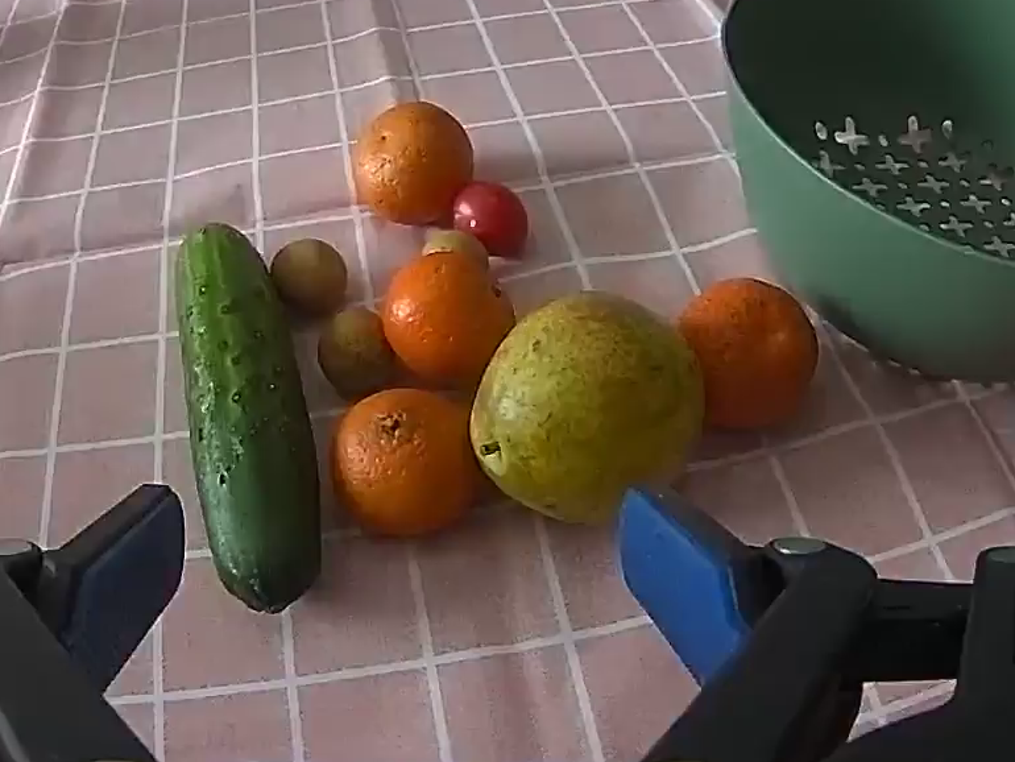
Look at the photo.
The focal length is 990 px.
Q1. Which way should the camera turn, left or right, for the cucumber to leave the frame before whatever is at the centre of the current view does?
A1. Right.

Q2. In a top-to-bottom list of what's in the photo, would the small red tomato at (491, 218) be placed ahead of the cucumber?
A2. Yes.

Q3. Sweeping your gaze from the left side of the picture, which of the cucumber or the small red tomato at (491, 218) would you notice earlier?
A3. The cucumber.

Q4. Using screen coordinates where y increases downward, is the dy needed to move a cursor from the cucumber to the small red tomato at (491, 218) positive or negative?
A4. Negative.

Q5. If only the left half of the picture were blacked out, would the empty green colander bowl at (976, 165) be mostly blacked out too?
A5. No.

